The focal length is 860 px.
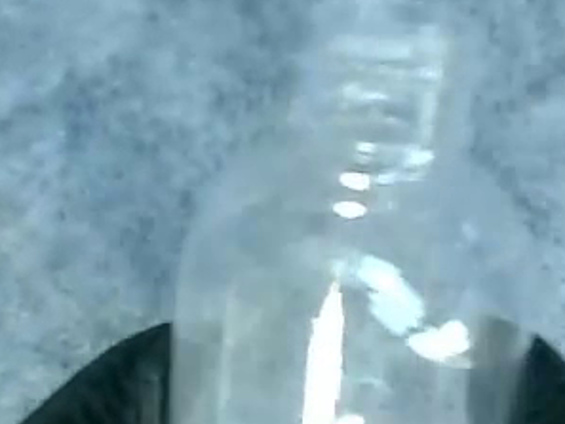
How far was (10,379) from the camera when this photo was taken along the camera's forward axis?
0.136 metres

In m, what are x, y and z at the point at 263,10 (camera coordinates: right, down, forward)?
(-0.002, -0.025, 0.105)

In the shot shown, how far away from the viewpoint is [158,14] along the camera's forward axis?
4.20 inches

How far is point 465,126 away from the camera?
0.351 ft

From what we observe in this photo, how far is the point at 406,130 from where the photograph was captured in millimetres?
105

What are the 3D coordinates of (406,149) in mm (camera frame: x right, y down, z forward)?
(15, -8, 106)

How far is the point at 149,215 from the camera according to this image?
0.120 m

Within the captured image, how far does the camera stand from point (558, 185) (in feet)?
0.370

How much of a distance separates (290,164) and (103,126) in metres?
0.026

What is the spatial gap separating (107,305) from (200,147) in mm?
30

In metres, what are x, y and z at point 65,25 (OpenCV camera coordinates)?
(-0.027, -0.023, 0.108)

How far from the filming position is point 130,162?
11.7 centimetres

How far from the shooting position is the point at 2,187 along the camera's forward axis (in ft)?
0.393

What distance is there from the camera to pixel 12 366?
135 millimetres

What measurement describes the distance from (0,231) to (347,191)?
0.051 m

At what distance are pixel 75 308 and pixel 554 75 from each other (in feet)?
0.248

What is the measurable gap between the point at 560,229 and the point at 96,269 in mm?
66

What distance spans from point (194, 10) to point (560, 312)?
0.066 meters
